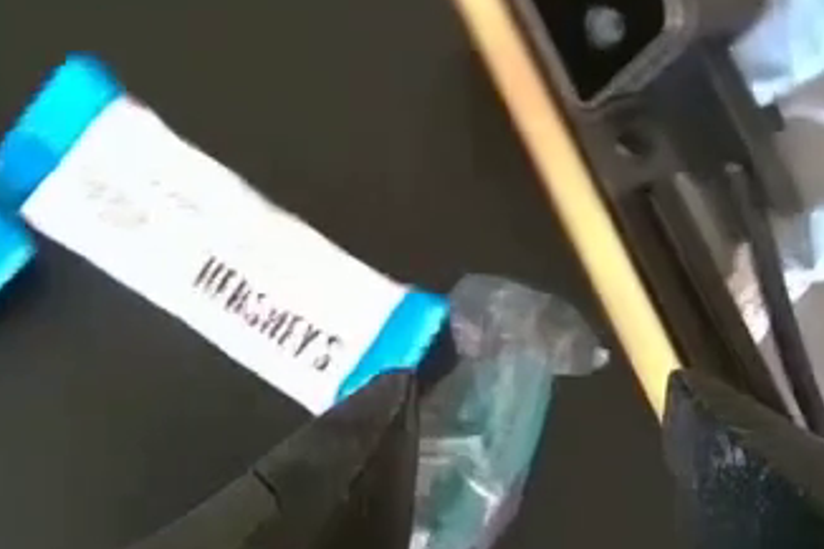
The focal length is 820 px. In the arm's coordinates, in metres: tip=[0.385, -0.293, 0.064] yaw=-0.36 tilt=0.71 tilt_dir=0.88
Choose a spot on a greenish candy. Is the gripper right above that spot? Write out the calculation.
Greenish candy: pixel (476, 438)
Going straight down, the gripper lands at: (455, 452)
Gap right in the picture ≈ 0.004 m
Gap up in the picture ≈ 0.003 m
Picture right, in the arm's axes = (cos(yaw), sin(yaw)) = (cos(-0.36), sin(-0.36)) = (0.936, -0.352)
Picture up, in the arm's axes = (-sin(yaw), cos(yaw)) = (0.352, 0.936)
Move = gap right × picture right + gap up × picture up = 0.004 × (0.936, -0.352) + 0.003 × (0.352, 0.936) = (0.005, 0.001) m
Target = tip + move = (0.385, -0.293) + (0.005, 0.001) = (0.390, -0.292) m
Length of the move = √(0.005² + 0.001²) = 0.005 m
Lined up (within 0.02 m)? 0.005 < 0.02, so yes
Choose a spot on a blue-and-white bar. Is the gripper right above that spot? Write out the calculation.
Blue-and-white bar: pixel (223, 274)
Going straight down, the gripper lands at: (455, 452)
Gap right in the picture ≈ -0.046 m
Gap up in the picture ≈ 0.033 m
Picture right, in the arm's axes = (cos(yaw), sin(yaw)) = (cos(-0.36), sin(-0.36)) = (0.936, -0.352)
Picture up, in the arm's axes = (-sin(yaw), cos(yaw)) = (0.352, 0.936)
Move = gap right × picture right + gap up × picture up = -0.046 × (0.936, -0.352) + 0.033 × (0.352, 0.936) = (-0.031, 0.047) m
Target = tip + move = (0.385, -0.293) + (-0.031, 0.047) = (0.354, -0.246) m
Length of the move = √((-0.031)² + 0.047²) = 0.056 m
Lined up (within 0.02 m)? 0.056 ≥ 0.02, so no
